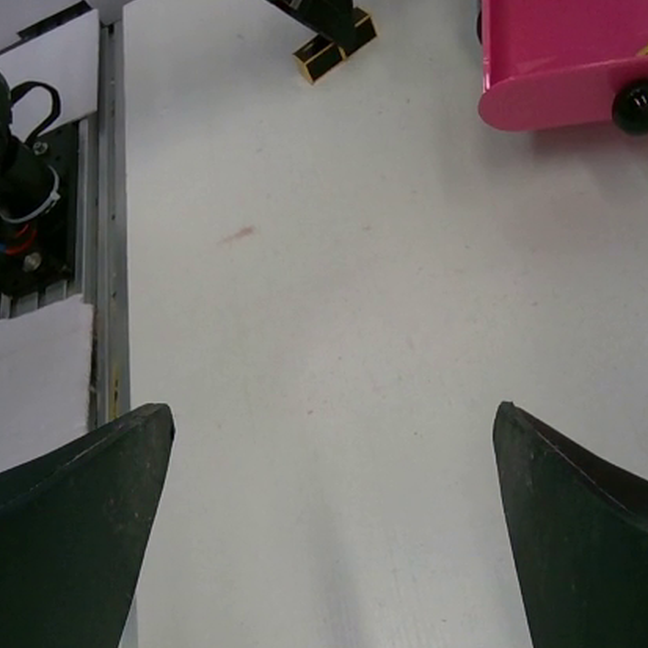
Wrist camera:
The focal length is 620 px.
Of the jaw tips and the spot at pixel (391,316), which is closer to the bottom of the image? the jaw tips
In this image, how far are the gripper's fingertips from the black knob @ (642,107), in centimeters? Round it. 29 cm
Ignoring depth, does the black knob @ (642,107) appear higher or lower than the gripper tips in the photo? higher
